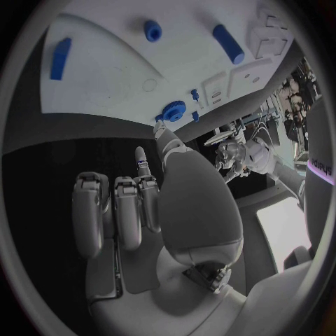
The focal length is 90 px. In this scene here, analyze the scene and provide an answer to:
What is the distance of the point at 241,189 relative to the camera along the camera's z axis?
245.9cm

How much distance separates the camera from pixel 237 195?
2567 millimetres

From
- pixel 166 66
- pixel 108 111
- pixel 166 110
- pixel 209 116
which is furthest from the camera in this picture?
pixel 209 116

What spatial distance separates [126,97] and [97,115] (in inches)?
2.35

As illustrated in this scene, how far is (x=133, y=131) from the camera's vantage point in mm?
270

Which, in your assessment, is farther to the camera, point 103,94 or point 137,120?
point 137,120

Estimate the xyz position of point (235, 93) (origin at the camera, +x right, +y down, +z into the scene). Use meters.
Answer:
(0.202, -0.172, 0.194)

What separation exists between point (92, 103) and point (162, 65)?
110 millimetres

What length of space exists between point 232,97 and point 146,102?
0.258 meters

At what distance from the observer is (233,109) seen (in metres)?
0.341

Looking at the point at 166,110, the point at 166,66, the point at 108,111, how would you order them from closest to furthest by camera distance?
the point at 166,66 → the point at 108,111 → the point at 166,110

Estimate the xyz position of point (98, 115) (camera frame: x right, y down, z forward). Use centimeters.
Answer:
(-11.9, -7.4, 13.3)

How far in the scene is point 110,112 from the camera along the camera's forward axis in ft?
0.466

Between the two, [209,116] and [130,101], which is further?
[209,116]

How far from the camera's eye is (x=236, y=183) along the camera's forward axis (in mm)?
2530

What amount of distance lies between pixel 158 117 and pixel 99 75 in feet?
0.523

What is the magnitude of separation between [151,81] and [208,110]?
0.796 feet

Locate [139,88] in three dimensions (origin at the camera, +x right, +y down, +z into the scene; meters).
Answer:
(-0.040, -0.099, 0.124)

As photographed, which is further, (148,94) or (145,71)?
(148,94)

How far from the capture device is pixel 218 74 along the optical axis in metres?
0.128

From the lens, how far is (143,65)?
0.089 m

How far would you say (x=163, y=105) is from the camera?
19.0 cm

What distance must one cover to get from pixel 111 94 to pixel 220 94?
9.45 inches
